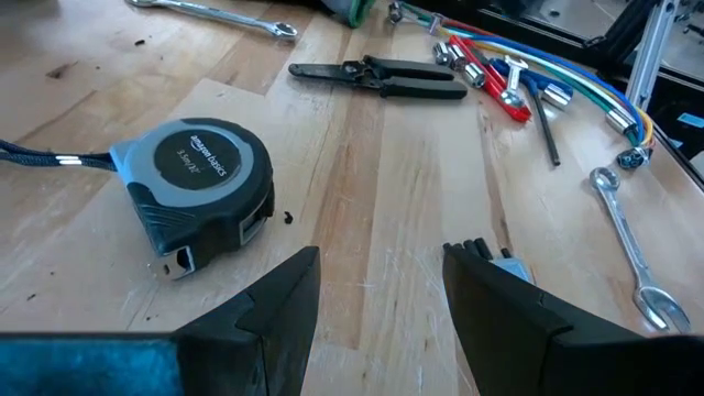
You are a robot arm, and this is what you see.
The hand is nearer to either the pliers at (x=399, y=77) or the grey tape measure at (x=194, y=168), and that one is the grey tape measure.
In the wrist camera view, aligning the jaws with the wrench at (x=653, y=300) takes a move of 16.8 cm to the right and 7.2 cm down.
Along where the gripper points, the separation between its tips and the wrench at (x=653, y=300) is 8.1 cm.
